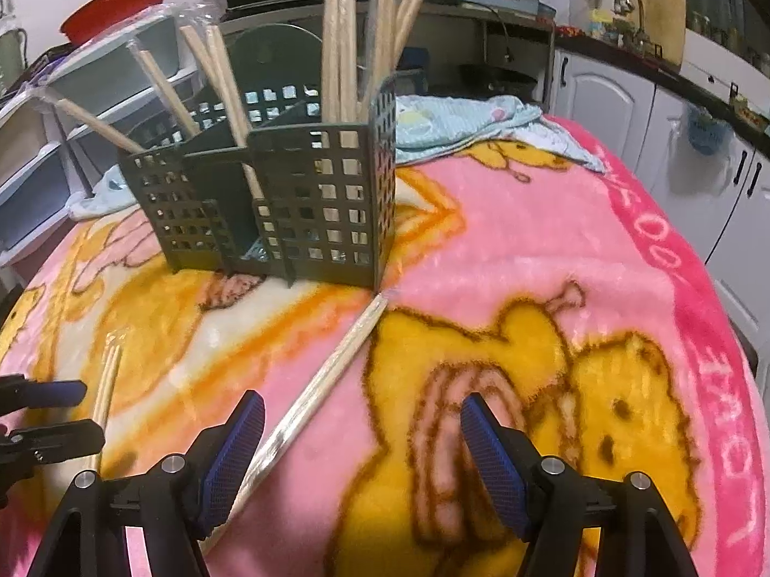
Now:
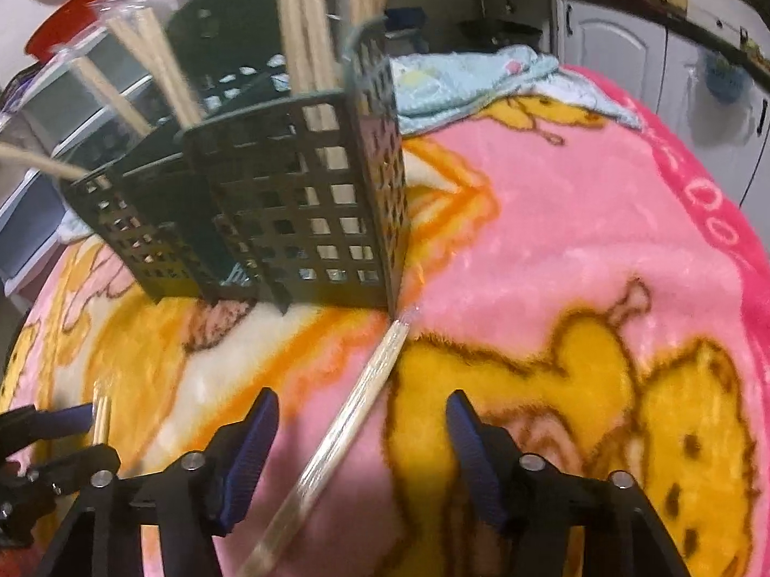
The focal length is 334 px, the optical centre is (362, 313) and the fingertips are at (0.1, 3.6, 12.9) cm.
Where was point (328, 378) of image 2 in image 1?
[323, 332]
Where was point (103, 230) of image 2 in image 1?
[145, 200]
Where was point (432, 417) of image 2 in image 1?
[403, 363]
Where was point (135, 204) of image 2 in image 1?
[189, 180]
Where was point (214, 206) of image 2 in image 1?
[255, 191]
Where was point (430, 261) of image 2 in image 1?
[407, 258]
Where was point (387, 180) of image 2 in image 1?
[383, 193]
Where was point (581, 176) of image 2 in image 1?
[540, 207]
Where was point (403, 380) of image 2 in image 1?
[381, 336]
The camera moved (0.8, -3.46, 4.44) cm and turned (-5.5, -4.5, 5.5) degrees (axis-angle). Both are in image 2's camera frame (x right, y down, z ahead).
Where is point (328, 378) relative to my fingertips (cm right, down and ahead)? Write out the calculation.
Same point in image 1: (323, 332)
Lens distortion: small
With the camera's turn undone = (323, 332) rotated by (5.5, 4.5, -5.5) degrees = (350, 302)
Shift in y = 302 − 378 = -76 px
Pixels from centre = 302 − 313 = -11 px
Depth = (focal length × move down − pixels from centre × move ahead) / shift = (334 × (-3.46) − (-11) × 4.44) / (-76) = (-1155.64 − (-48.84)) / (-76) = -1106.8 / (-76) = 14.6 cm
Right of the camera = (x − centre x) × depth / focal length = (328 − 362) × 14.6 / 334 = -1.5 cm
Down from the camera = (y − centre y) × depth / focal length = (378 − 313) × 14.6 / 334 = 2.8 cm
Offset = (right, down, depth) − fingertips = (-1.5, 2.8, 14.6) − (0.1, 3.6, 12.9) = (-1.6, -0.8, 1.7) cm
Between the fingers? no
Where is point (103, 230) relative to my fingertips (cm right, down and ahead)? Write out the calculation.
Same point in image 1: (145, 200)
Lens distortion: too large to triangulate
Depth by eye ≈ 14.8 cm
Right of the camera ≈ -15.3 cm
Down from the camera ≈ -4.9 cm
Offset = (right, down, depth) − fingertips = (-15.3, -4.9, 14.8) − (0.1, 3.6, 12.9) = (-15.4, -8.5, 1.9) cm
Between the fingers? no
